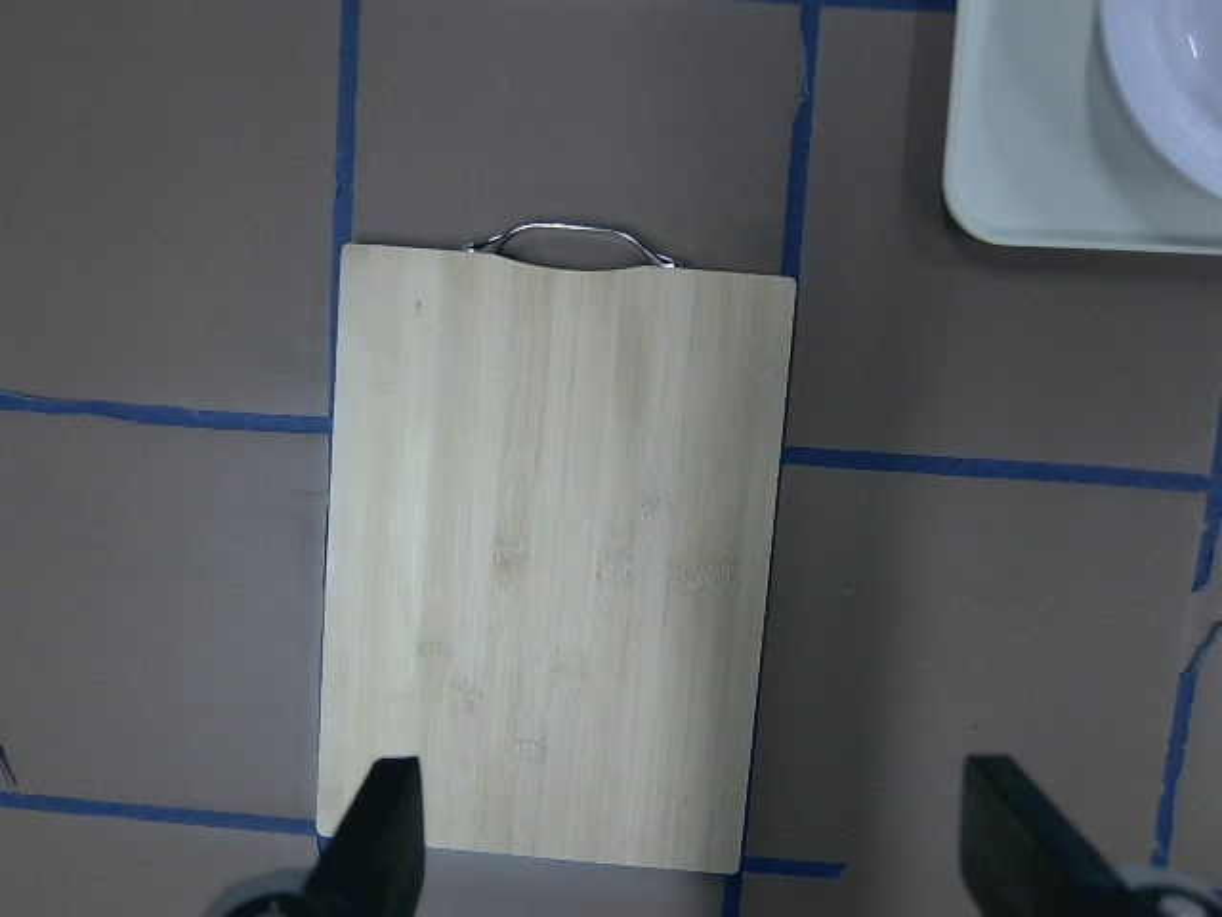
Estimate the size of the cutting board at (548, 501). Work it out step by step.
Actual span ≈ 32.6 cm
Endpoints: (520, 852), (568, 271)
Span in pixels = √((568 - 520)² + (852 - 271)²) = 583 px
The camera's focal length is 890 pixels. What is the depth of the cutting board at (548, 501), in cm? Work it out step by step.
Distance from the camera = focal length · actual span / span in pixels = 890 · 32.6 / 583 = 49.8 cm
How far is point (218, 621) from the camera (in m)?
0.508
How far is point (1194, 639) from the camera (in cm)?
48.0
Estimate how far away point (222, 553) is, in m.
0.503
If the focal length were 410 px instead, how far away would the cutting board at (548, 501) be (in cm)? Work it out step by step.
Distance from the camera = focal length · actual span / span in pixels = 410 · 32.6 / 583 = 22.9 cm
